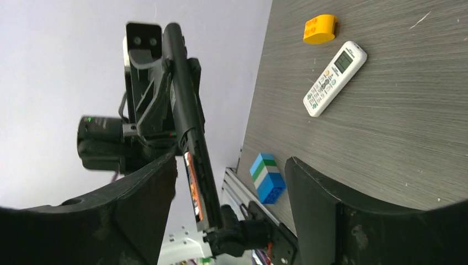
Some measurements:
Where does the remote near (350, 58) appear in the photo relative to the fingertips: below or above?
Above
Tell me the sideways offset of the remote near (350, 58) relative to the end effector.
Right 6.9 inches
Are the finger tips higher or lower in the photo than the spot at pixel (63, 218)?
Higher
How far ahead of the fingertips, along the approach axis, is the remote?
9.2 inches
